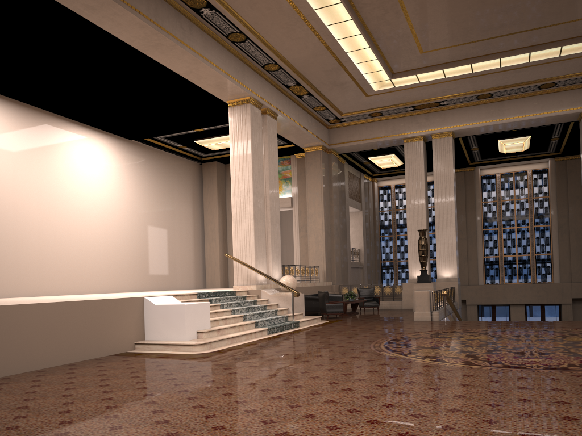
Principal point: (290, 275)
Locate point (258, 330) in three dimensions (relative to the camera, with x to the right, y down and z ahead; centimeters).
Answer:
(-70, 117, 1066)

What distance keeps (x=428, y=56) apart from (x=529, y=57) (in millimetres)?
2858

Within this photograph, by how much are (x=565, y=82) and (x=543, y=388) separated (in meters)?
14.5

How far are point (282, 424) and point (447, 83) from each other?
1486 centimetres

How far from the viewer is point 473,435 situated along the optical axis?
3.65 metres

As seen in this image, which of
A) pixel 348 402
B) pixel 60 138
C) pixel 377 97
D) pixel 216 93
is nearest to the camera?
pixel 348 402

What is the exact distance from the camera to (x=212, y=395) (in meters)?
5.23

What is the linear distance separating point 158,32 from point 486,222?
18.8 meters

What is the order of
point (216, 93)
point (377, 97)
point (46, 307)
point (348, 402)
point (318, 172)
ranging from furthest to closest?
point (318, 172), point (377, 97), point (216, 93), point (46, 307), point (348, 402)

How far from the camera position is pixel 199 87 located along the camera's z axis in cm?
1315

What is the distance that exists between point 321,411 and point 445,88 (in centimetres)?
1476

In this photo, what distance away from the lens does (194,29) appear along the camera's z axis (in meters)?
11.4

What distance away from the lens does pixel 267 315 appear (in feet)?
40.6

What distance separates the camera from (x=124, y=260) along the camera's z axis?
56.6 feet

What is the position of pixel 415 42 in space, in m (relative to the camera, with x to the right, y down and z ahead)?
(3.32, -6.22, 13.39)

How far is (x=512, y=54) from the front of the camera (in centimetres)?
1406

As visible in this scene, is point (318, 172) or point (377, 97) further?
point (318, 172)

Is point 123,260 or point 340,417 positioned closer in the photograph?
point 340,417

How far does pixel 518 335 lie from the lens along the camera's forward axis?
9494 millimetres

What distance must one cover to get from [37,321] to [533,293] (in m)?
21.3

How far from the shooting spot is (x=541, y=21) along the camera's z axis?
12.5 metres

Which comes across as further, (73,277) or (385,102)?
(385,102)

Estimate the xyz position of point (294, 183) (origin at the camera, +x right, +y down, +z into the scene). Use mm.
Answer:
(151, -3764, 20516)
